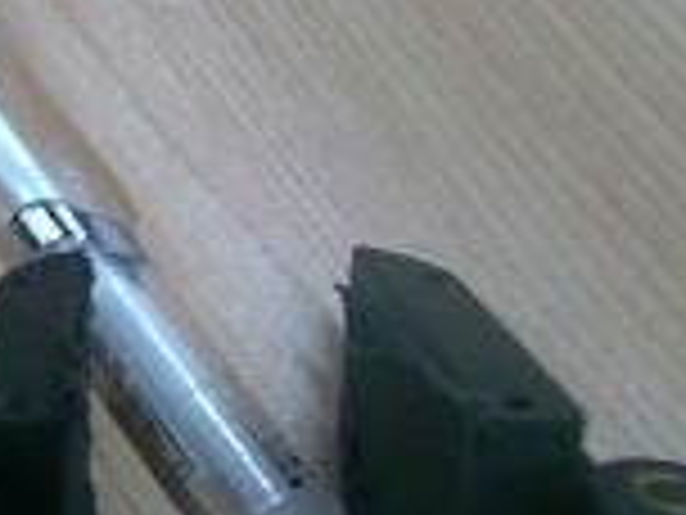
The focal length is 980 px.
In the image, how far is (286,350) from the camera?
116 mm

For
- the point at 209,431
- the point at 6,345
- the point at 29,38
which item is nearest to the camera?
the point at 6,345

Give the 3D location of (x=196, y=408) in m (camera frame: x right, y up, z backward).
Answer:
(-0.016, -0.016, -0.104)

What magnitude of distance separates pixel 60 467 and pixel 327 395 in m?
0.05

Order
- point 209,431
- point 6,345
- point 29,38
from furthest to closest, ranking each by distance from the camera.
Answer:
1. point 29,38
2. point 209,431
3. point 6,345

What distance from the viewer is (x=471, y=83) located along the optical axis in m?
0.13

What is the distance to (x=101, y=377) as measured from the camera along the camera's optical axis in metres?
0.10

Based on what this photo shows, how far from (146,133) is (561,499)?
2.81 inches

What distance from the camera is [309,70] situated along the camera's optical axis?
13.0 centimetres

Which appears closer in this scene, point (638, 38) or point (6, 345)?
point (6, 345)

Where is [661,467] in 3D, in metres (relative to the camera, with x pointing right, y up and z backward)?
(0.022, -0.015, -0.077)

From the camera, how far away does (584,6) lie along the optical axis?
0.14 metres

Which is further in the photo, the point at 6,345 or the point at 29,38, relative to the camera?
the point at 29,38

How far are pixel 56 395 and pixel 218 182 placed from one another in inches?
2.25

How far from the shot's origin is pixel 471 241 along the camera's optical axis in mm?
124

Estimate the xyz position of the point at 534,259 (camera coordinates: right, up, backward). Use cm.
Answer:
(2.2, 0.0, -12.4)

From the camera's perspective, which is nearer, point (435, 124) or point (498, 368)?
point (498, 368)

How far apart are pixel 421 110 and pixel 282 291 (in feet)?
0.10

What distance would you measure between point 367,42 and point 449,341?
6.2 cm

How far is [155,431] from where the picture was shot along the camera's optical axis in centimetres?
10.3

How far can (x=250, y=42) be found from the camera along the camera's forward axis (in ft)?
0.43

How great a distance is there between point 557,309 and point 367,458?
0.04 m

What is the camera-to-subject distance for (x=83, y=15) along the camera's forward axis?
12.9 cm
